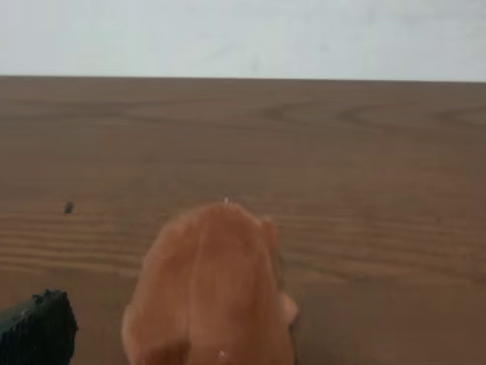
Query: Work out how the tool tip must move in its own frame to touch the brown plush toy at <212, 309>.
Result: 3.4 centimeters left, 8.8 centimeters down, 9.0 centimeters forward.
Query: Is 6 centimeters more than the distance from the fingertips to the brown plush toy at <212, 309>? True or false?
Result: False.
